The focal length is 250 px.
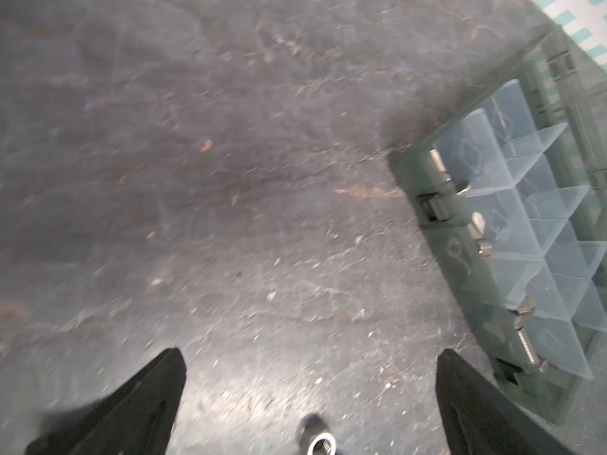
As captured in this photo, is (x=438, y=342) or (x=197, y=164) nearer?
(x=197, y=164)

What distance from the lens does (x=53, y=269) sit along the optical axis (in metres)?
0.146

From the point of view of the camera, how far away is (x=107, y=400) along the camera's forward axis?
0.236 feet

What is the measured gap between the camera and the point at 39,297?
14.3 centimetres

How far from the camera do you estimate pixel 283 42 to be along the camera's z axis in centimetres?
20.4

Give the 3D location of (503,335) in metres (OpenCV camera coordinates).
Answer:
(0.190, 0.096, 0.241)

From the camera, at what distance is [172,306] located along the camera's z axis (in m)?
0.168

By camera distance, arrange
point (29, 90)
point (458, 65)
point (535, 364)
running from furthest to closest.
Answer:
point (458, 65) > point (535, 364) > point (29, 90)

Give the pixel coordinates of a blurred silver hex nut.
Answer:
(322,444)

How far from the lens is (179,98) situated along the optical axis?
0.173 metres

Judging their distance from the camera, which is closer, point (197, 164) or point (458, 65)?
point (197, 164)

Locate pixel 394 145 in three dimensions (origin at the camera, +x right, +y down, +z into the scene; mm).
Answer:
(89, -75, 246)

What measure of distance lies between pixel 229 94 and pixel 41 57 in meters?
0.105

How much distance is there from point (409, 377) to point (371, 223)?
140mm

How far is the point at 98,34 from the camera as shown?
0.157m

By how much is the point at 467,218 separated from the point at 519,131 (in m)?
0.120

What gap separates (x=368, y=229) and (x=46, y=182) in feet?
0.732

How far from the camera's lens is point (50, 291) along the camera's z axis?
0.145 metres
